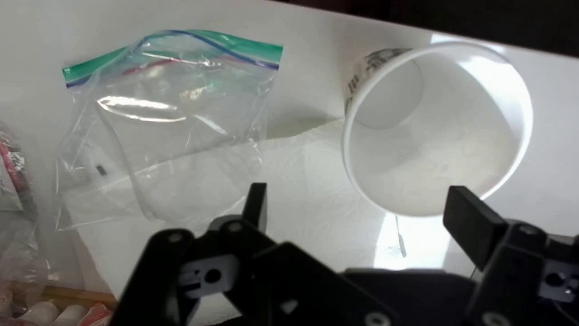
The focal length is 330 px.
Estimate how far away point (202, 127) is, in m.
0.275
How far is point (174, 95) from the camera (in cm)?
26.4
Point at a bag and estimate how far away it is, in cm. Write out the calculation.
Pixel: (172, 127)
Edge pixels: (76, 117), (260, 153)
Apparent span = √((260 − 76)² + (153 − 117)²) = 187 px
Actual span ≈ 15.4 cm
Distance = focal length × actual span ÷ apparent span = 330 × 15.4 ÷ 187 = 27.2 cm
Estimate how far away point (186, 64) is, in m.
0.255
